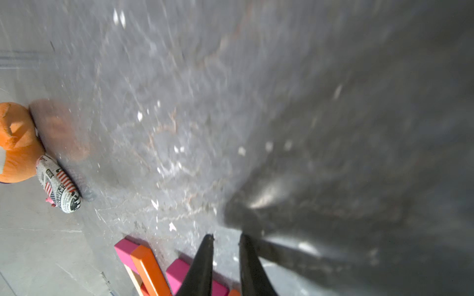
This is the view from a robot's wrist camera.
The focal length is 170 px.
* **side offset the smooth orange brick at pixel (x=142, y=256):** 0.100 m left
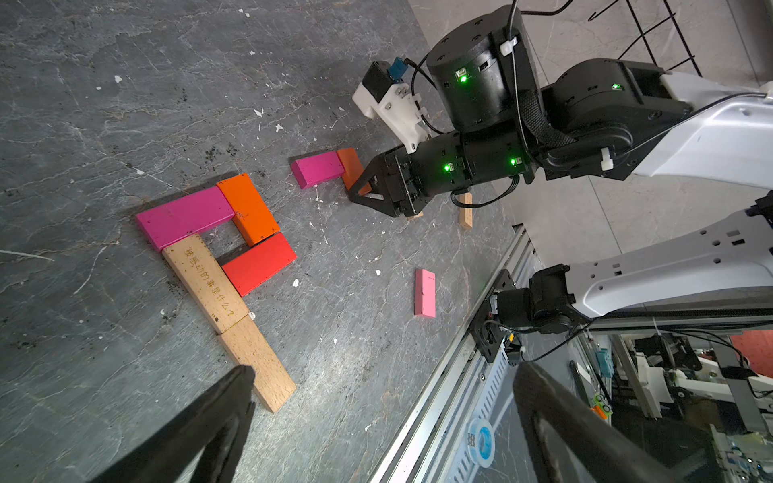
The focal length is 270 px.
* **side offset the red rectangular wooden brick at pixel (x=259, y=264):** 0.111 m left
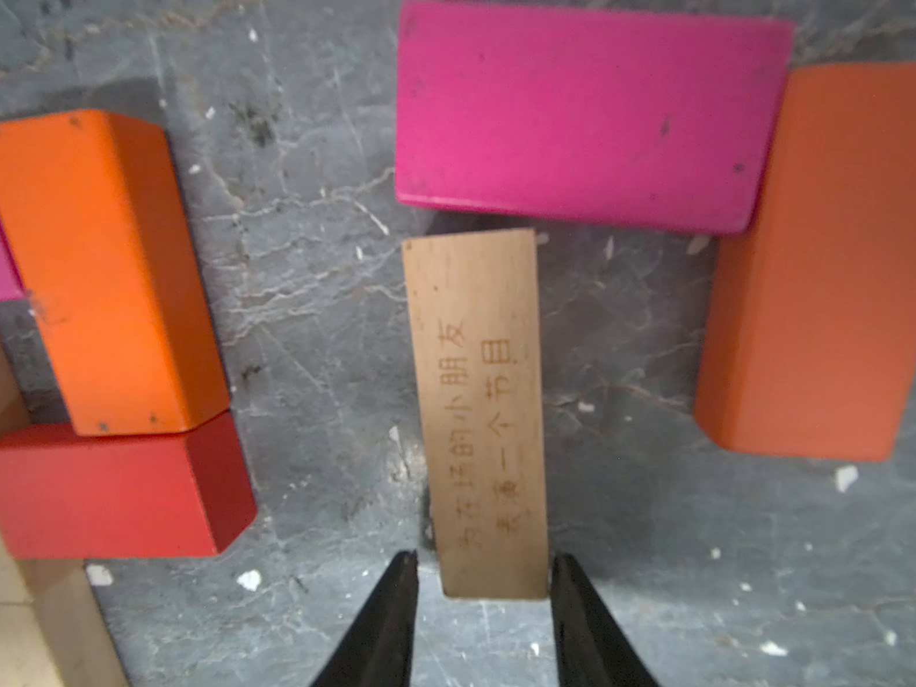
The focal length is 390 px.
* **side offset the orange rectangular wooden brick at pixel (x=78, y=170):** 0.082 m left
